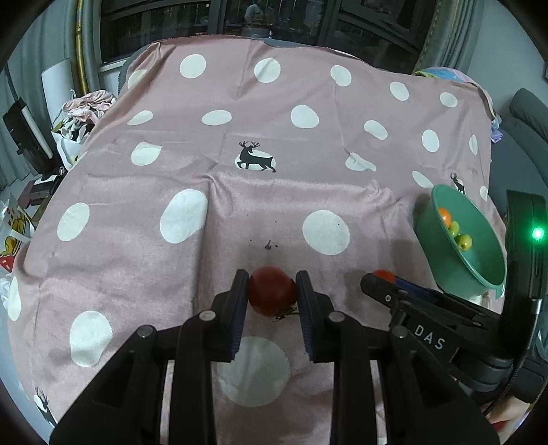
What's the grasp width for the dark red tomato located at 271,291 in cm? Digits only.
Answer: 2.6
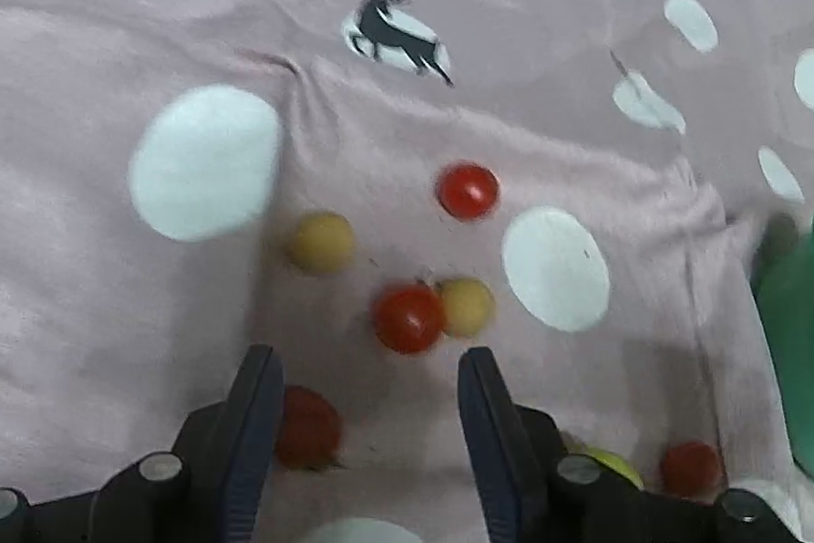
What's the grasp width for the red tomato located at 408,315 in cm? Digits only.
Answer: 2.8
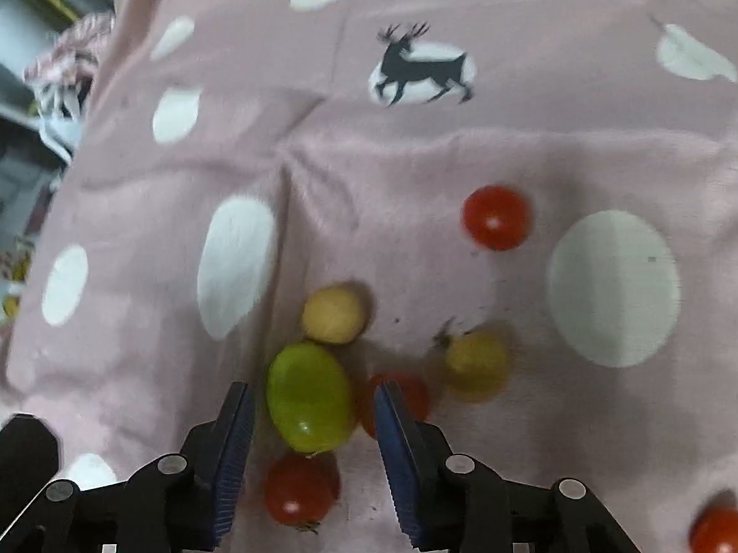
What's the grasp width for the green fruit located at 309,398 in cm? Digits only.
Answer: 3.3
